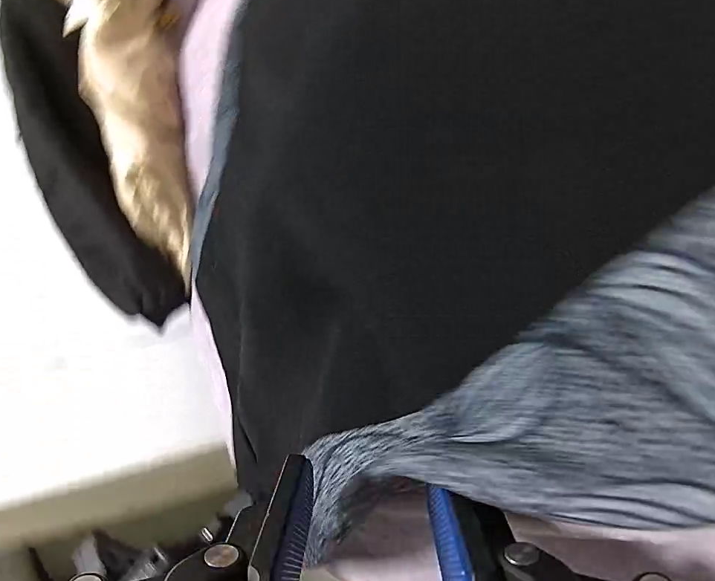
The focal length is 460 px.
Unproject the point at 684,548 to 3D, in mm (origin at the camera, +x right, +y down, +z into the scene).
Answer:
(70, 52, 66)

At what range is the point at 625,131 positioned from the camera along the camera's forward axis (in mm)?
87

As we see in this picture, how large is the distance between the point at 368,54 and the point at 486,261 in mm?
81

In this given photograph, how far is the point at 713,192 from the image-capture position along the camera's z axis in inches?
2.88

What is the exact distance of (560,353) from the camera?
0.10 metres

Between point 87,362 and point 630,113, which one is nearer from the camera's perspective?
point 630,113

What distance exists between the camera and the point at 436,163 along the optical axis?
0.13 m

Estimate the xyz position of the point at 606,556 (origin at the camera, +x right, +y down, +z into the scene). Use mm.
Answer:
(59, 61, 82)

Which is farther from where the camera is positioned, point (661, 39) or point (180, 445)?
point (180, 445)

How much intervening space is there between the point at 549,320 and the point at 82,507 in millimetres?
1622

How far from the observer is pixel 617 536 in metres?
0.08

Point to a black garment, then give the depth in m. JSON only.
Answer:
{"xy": [80, 166], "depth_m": 0.488}

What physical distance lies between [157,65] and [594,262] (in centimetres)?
52.3

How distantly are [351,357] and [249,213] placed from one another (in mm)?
112

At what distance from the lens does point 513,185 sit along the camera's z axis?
4.43 inches

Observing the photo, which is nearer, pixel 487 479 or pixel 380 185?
pixel 487 479

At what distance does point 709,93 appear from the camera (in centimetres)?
6.9

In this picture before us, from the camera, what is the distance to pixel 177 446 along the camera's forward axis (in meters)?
1.36
